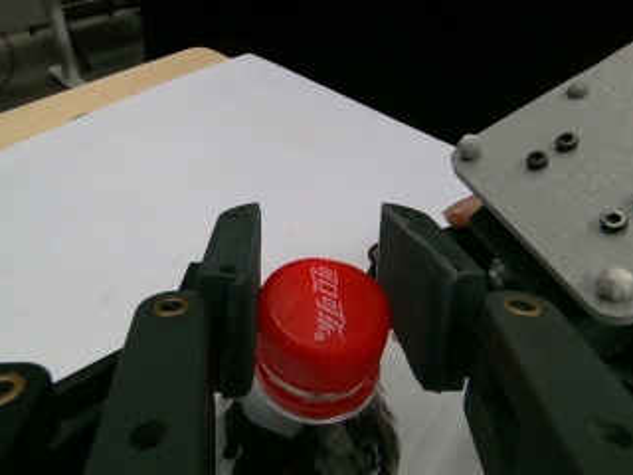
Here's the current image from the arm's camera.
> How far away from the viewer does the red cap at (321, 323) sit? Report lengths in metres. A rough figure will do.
About 0.09 m.
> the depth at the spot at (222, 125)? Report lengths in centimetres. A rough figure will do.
About 47 cm.
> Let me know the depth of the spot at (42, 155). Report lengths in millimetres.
About 390 mm.
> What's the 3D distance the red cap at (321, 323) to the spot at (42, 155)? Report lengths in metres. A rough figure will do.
About 0.41 m.
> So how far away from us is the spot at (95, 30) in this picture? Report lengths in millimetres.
About 1863 mm.
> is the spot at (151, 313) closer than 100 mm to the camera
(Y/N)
Y.
